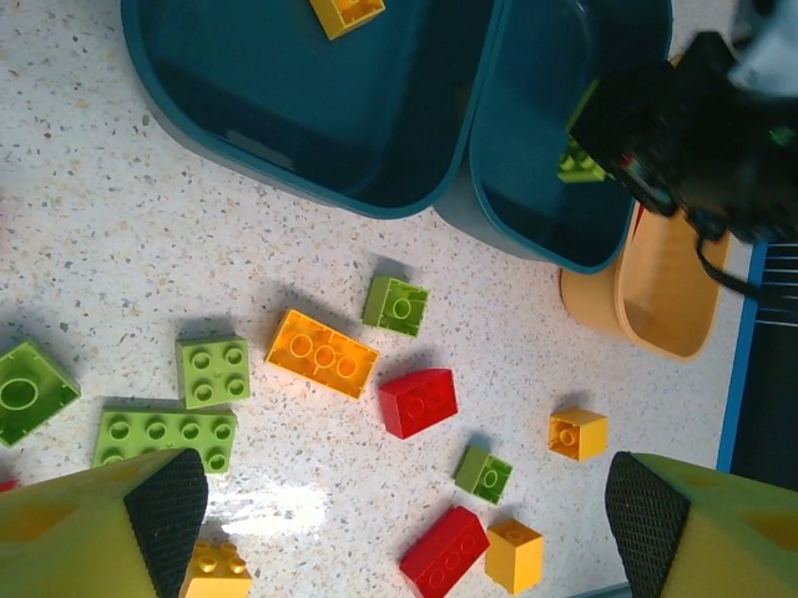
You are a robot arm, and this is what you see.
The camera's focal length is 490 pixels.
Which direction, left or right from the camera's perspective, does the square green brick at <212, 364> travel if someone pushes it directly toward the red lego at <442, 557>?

right

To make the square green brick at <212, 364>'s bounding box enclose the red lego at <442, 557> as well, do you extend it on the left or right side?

right

